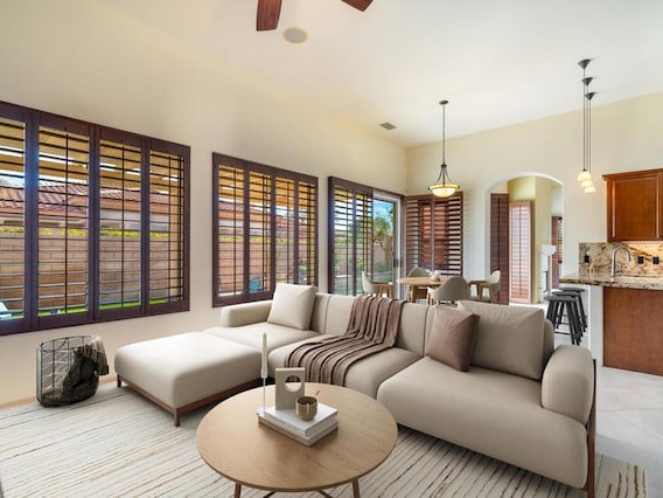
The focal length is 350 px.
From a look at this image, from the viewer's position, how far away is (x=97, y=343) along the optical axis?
271cm

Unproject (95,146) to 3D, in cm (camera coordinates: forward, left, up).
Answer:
(297, 205, 88)

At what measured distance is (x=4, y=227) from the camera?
8.28ft

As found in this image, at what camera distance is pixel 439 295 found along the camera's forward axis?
423 cm

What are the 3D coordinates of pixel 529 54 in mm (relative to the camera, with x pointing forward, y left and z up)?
(3732, -2057, 2028)

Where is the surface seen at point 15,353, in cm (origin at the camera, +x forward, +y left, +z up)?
(262, 242, -80)

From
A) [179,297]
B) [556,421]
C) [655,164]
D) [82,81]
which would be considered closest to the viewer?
[556,421]

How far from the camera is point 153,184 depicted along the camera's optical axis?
134 inches

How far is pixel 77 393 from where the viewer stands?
259 cm

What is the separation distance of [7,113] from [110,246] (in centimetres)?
119

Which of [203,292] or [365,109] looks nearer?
[203,292]

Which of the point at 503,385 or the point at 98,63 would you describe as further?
the point at 98,63

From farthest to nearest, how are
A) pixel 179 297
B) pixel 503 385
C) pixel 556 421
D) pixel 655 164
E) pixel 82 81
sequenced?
pixel 655 164 > pixel 179 297 > pixel 82 81 > pixel 503 385 > pixel 556 421

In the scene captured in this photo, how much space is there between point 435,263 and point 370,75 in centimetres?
368

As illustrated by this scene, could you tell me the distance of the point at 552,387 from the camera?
1.87 metres

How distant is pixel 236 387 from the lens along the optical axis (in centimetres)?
264

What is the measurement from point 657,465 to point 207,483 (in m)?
2.51

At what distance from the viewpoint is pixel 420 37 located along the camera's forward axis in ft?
11.2

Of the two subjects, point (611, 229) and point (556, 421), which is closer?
point (556, 421)

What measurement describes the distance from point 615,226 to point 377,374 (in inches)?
178

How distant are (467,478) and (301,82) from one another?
168 inches

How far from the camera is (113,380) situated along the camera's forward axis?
3.09 m

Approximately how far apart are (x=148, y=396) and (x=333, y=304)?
1725 millimetres
